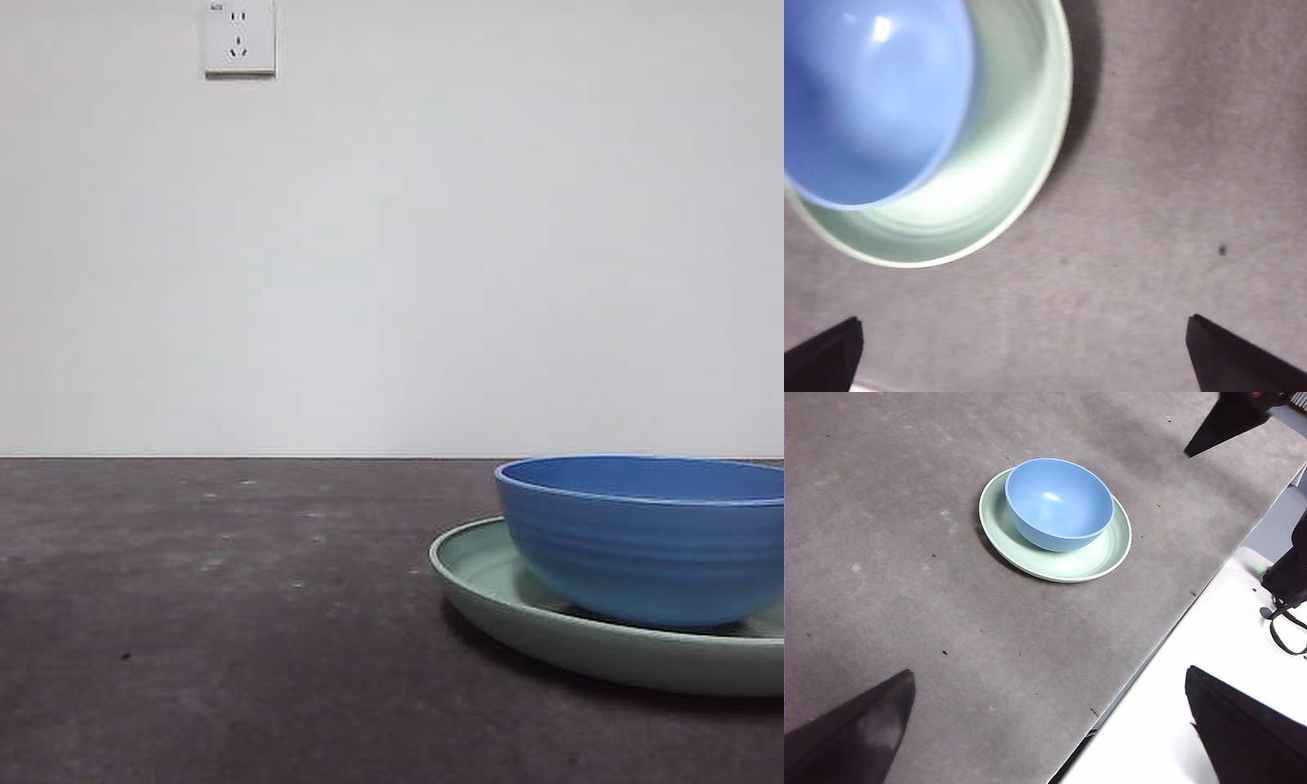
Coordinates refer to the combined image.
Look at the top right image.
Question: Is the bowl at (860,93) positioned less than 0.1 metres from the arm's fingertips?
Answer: No

